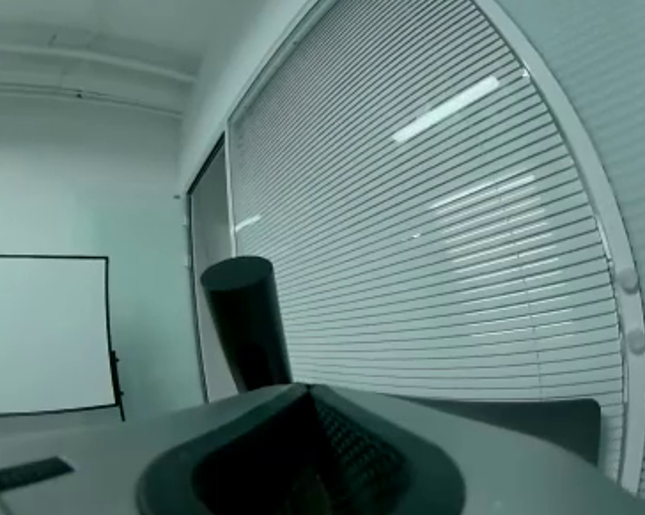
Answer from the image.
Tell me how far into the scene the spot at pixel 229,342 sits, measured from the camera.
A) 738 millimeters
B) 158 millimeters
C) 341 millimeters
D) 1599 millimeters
B
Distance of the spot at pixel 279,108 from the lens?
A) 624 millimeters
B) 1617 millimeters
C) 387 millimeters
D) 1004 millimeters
D
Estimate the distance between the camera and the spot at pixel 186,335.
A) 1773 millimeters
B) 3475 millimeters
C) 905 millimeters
A
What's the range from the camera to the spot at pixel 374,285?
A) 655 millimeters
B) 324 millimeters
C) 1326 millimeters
A
